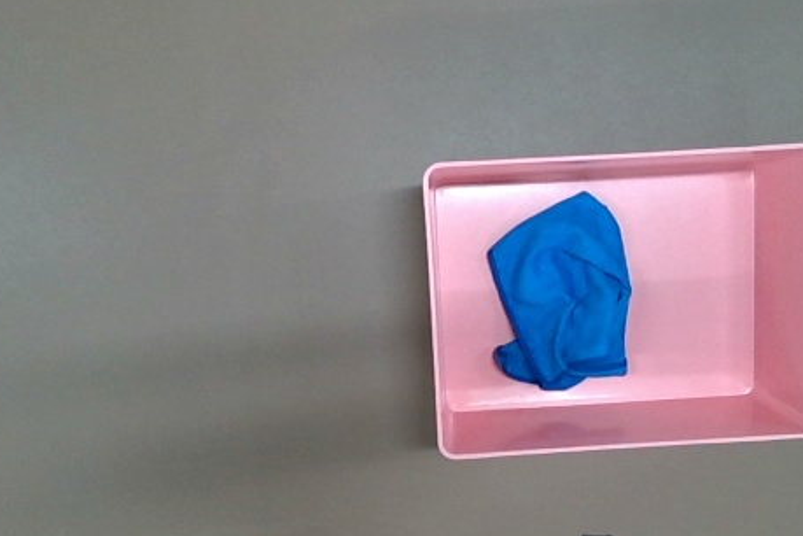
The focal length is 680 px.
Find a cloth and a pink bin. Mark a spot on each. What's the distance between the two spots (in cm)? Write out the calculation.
Cloth: at (558, 265), depth ≈ 61.7 cm
Pink bin: at (723, 226), depth ≈ 62.9 cm
Difference in the image plane ≈ 16.1 cm
Depth difference = 62.9 - 61.7 = 1.2 cm
Straight-line distance = sqrt(difference in the image plane^2 + depth difference^2) = sqrt(16.1^2 + 1.2^2) = 16.1 cm
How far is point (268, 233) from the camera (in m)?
0.63
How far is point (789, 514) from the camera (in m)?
0.66
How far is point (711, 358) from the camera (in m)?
0.65
